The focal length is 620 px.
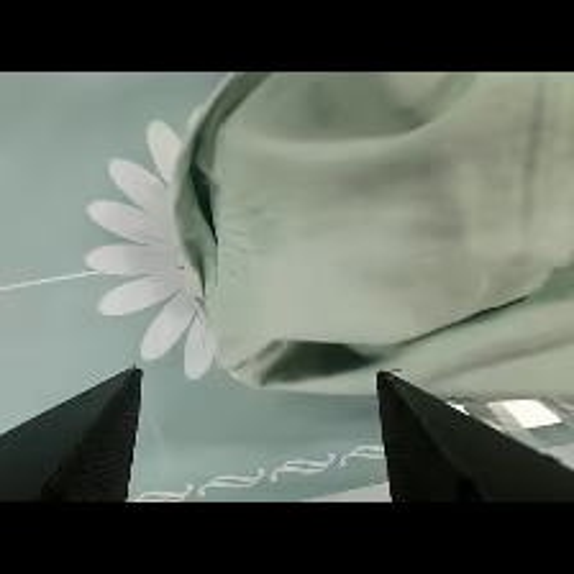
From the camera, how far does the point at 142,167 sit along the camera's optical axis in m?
0.26

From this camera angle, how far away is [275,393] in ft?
0.95

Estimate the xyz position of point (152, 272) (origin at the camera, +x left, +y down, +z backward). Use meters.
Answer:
(0.050, -0.010, -0.267)

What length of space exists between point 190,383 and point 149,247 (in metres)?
0.07

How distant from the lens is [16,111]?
0.24m

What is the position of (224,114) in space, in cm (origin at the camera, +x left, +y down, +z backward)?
(1.8, -7.4, -24.9)

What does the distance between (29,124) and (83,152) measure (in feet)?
0.07

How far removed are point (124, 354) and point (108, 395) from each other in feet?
0.58

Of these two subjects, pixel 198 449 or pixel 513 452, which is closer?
pixel 513 452

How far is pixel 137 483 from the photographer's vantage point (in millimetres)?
287

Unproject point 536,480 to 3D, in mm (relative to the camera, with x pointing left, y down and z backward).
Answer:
(-32, 22, -74)

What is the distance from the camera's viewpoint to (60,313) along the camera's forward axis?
0.26 meters

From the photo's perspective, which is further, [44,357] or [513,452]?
[44,357]

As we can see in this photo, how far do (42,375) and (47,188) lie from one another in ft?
0.27

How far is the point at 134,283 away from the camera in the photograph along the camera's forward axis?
0.27 m

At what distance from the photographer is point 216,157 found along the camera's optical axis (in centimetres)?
25.3

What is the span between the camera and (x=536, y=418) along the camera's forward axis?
316 mm

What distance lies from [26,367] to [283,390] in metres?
0.12

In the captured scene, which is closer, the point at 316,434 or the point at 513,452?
the point at 513,452

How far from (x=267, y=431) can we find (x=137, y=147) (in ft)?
0.47

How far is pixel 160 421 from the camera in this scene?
0.28 metres
